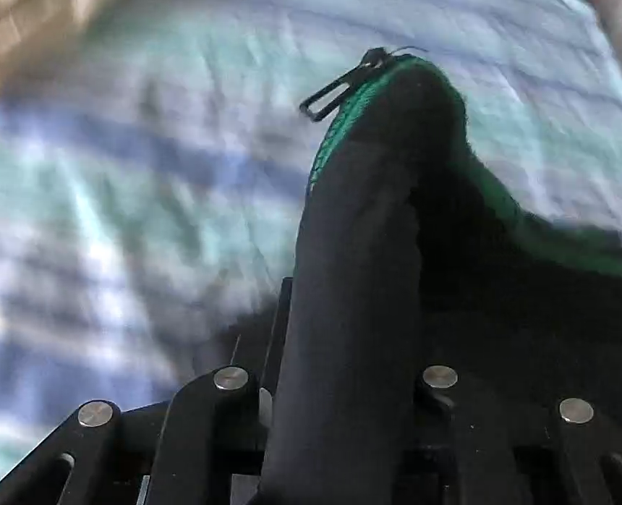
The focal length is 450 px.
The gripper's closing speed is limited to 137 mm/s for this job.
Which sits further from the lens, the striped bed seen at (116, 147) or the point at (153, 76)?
point at (153, 76)
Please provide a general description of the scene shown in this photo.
A black fabric item with green edging and a dark zipper pull rises up in front of the camera, between the black parts of a gripper. Behind it is a surface covered with creased cloth striped in blue, green and white.
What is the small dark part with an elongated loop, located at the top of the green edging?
A zipper pull
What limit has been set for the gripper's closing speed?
The gripper's closing speed is limited to 137 mm/s.
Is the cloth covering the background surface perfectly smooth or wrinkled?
Somewhat wrinkled
